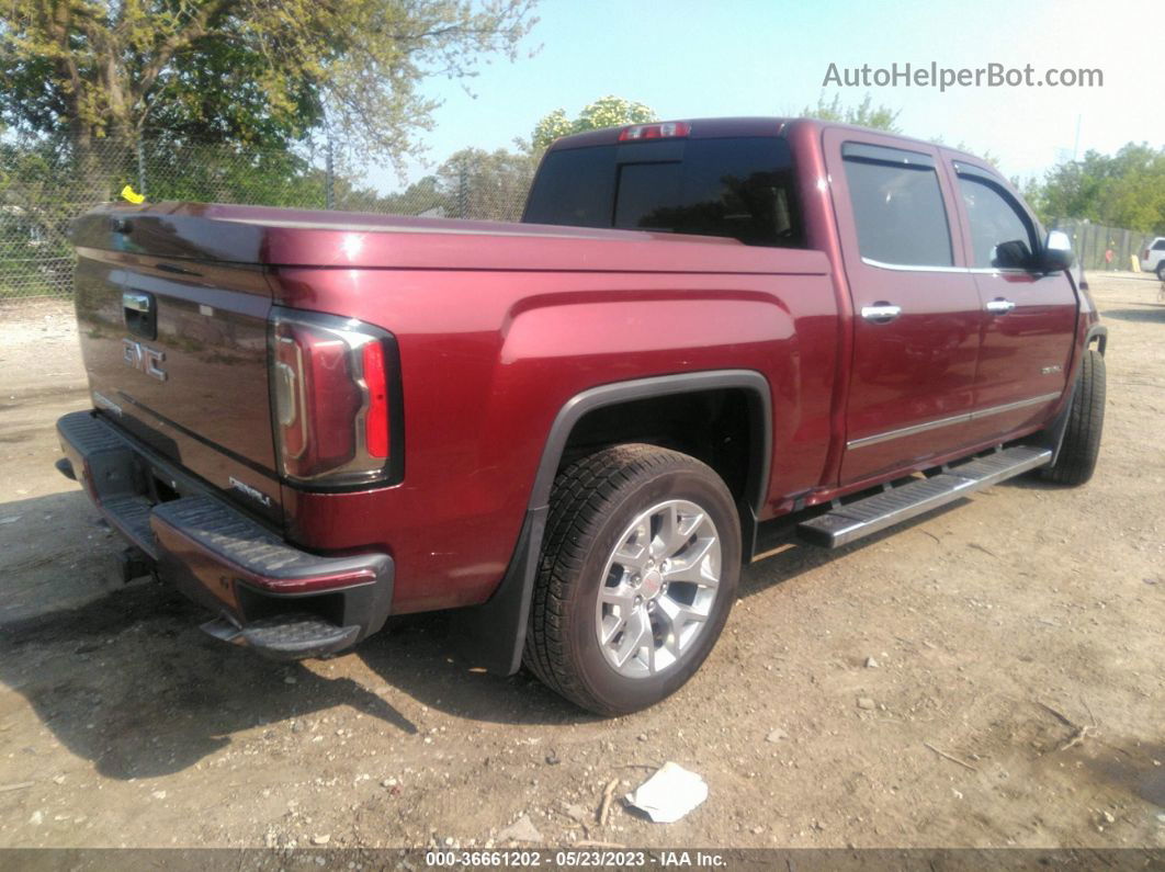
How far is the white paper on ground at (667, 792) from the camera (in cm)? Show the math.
Edges: (644, 815), (697, 773)
Actual size ≈ 19.1 cm
Size in the image = √((697 − 644)² + (815 − 773)²) = 68 px
Focal length ≈ 860 px
Distance from the camera = focal length × actual size ÷ size in the image = 860 × 19.1 ÷ 68 = 241.6 cm
